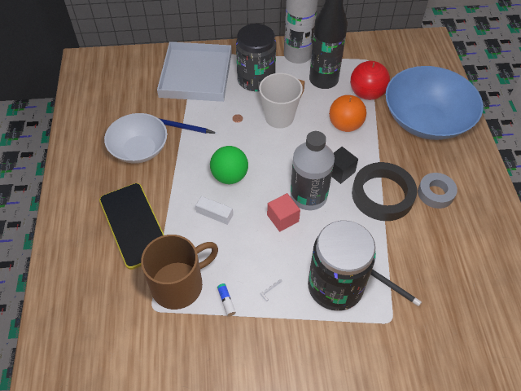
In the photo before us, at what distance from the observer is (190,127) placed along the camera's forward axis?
105.7 cm

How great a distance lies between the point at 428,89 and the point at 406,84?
0.154 ft

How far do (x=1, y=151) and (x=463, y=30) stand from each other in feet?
6.48

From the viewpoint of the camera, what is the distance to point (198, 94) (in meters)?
1.10

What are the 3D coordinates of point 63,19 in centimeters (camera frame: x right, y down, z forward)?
(-68.0, -60.4, 194.0)

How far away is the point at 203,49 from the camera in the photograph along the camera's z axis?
1181 millimetres

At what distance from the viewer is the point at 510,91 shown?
7.438 ft

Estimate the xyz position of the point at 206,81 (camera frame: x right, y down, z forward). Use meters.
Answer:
(-0.109, -0.229, 1.134)

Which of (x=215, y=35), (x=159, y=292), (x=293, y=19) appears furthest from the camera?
(x=215, y=35)

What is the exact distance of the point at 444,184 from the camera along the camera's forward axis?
3.208 ft

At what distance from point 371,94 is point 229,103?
0.897 feet

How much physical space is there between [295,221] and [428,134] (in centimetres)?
28.6

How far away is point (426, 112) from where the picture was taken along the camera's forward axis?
108.9 cm

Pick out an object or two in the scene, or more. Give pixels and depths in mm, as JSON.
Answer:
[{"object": "cup", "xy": [280, 93], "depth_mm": 1071}, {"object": "jar", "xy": [341, 265], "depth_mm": 757}]

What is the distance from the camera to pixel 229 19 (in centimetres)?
135.1

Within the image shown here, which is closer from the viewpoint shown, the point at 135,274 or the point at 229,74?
the point at 135,274

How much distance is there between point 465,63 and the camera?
2361 mm

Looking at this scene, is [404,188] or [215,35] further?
[215,35]
